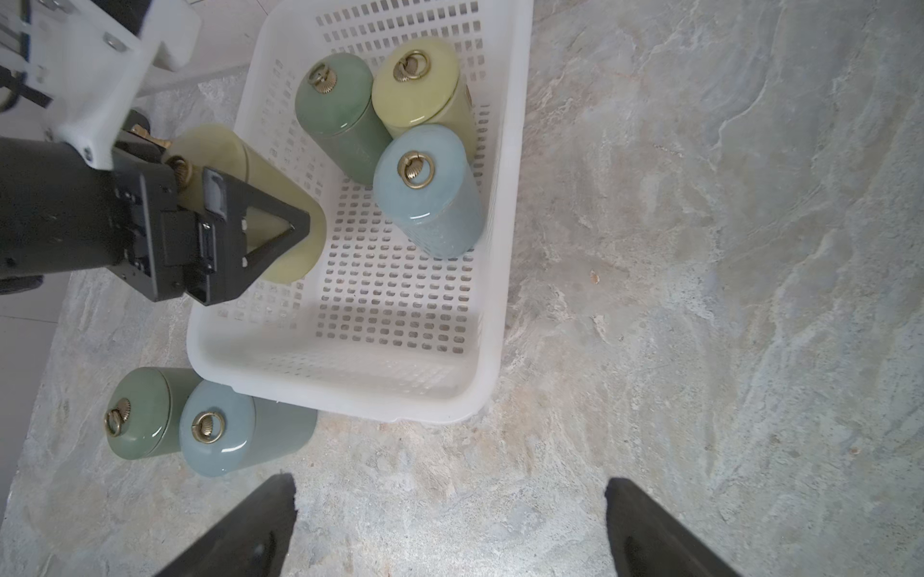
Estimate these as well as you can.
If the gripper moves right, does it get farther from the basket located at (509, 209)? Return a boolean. False
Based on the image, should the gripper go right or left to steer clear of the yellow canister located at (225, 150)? Right.
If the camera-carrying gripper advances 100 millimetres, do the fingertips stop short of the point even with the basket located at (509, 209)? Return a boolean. True
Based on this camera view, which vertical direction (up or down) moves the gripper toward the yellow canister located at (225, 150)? Up.
